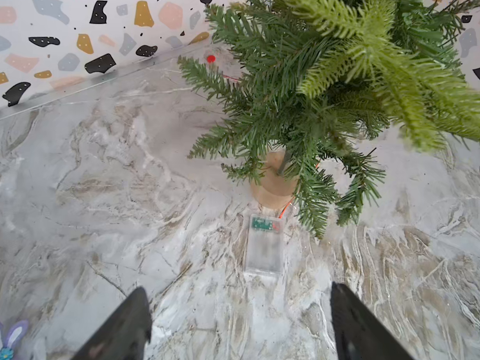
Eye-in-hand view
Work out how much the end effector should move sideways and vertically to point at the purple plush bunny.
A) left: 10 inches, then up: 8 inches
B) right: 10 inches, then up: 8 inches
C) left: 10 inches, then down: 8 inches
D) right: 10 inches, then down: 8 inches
C
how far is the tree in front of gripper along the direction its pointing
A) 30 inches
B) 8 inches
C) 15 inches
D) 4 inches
D
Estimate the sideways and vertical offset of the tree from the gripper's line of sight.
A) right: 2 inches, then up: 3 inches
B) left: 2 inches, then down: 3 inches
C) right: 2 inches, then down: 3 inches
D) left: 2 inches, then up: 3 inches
A
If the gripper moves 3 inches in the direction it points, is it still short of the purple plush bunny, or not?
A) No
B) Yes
B
